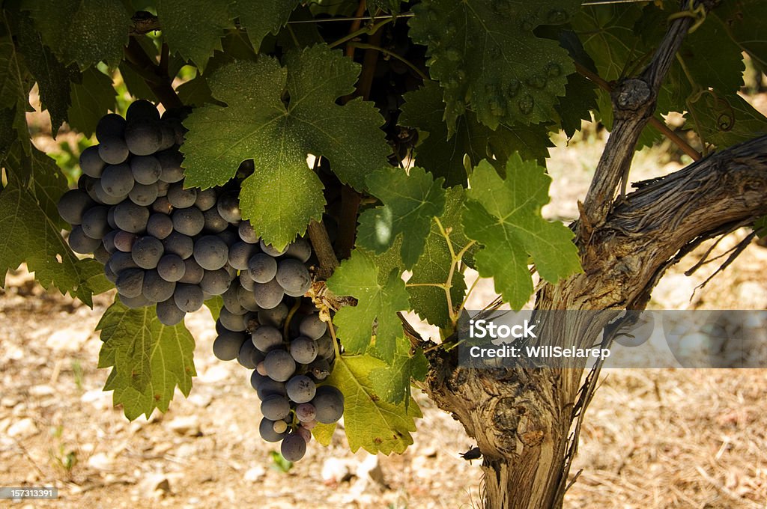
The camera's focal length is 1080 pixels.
Input: 0.68 m: is the green grape leaf at (284, 135) farther than that from the camera?
[A] Yes
[B] No
Output: [B] No
Input: what is distance between the green grape leaf at (284, 135) and the bunch of purple grapes at (205, 266)
[A] 0.037 m
[B] 0.114 m
[C] 0.078 m
[D] 0.054 m
Output: [C] 0.078 m
Input: Which sits in front relative to the camera, point (180, 386) or point (177, 284)?
[A] point (177, 284)
[B] point (180, 386)
Output: [A] point (177, 284)
Input: In this picture, how far from the camera is the bunch of purple grapes?
[A] 1.015 m
[B] 0.546 m
[C] 1.886 m
[D] 3.505 m
Output: [B] 0.546 m
